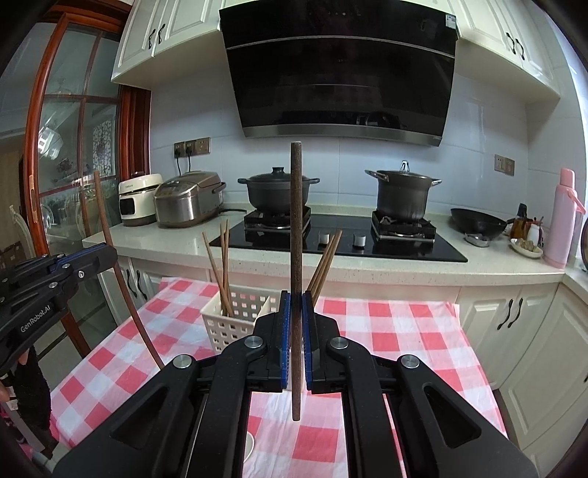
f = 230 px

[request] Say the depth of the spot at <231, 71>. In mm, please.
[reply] 707
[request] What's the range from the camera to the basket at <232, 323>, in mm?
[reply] 274
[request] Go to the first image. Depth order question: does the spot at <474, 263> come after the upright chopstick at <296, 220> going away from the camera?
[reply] yes
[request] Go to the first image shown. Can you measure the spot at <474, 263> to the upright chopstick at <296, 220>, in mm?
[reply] 677
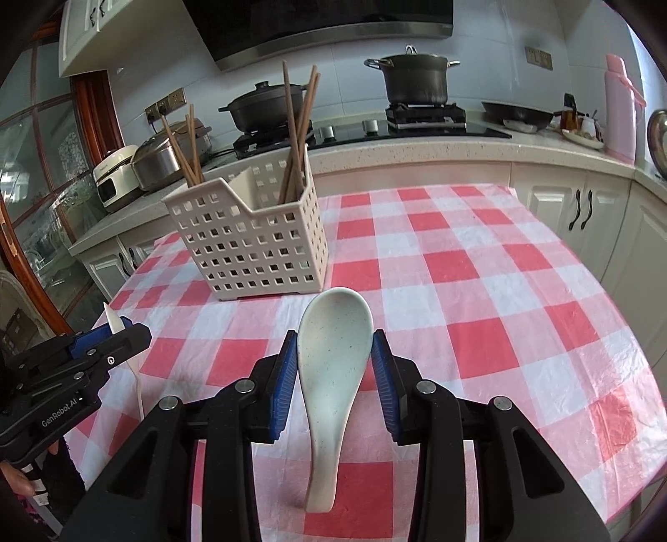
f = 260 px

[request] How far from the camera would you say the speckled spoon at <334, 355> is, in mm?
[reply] 116
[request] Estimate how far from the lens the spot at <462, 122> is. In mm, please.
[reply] 561
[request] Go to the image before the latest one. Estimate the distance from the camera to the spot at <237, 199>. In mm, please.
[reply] 1170
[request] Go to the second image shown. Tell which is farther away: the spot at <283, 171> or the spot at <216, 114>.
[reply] spot at <216, 114>
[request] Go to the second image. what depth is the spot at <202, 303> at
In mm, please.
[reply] 309
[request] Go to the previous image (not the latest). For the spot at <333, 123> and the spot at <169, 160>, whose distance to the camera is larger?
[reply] spot at <169, 160>
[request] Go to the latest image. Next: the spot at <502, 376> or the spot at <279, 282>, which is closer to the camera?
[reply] spot at <502, 376>
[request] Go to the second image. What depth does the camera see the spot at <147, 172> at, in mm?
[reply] 668
